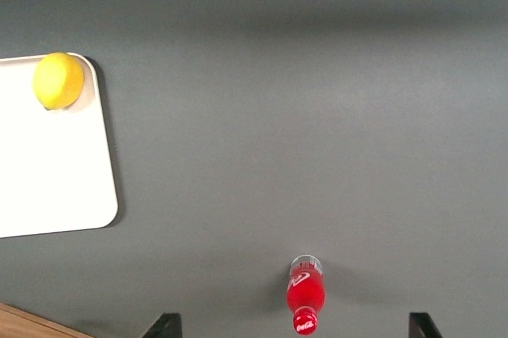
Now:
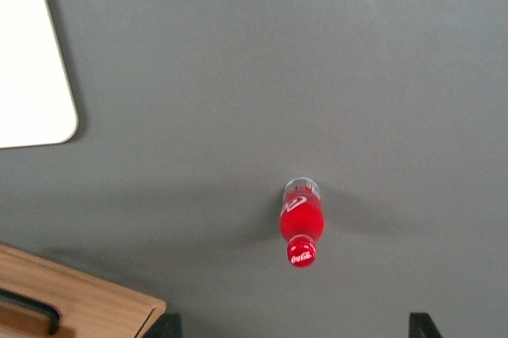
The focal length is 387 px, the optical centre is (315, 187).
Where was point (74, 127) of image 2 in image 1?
[115, 214]
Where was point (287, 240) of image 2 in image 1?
[293, 311]
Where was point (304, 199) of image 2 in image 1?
[308, 275]
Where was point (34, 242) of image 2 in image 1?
[69, 314]
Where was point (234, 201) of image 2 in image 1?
[247, 276]
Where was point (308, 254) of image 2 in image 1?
[311, 323]
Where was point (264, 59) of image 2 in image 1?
[274, 157]
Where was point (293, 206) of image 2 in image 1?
[298, 281]
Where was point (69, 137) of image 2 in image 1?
[109, 222]
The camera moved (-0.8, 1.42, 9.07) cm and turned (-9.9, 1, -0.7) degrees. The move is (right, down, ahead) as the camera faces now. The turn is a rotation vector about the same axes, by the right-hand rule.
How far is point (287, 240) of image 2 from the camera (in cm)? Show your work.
Match in image 1: (293, 311)
Lens distortion: small
With the camera's turn undone = (293, 311) rotated by (9.9, -1, 0.7) degrees = (286, 240)
Parallax in x = 286 - 287 = -1 px, too small to triangulate
Depth by eye: about 41.2 cm
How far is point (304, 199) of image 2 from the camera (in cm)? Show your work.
Match in image 1: (308, 275)
Lens distortion: small
With the camera's turn undone = (308, 275) rotated by (9.9, -1, 0.7) degrees = (301, 207)
Parallax in y = 207 - 199 = 8 px, too small to triangulate
Depth by eye: about 46.5 cm
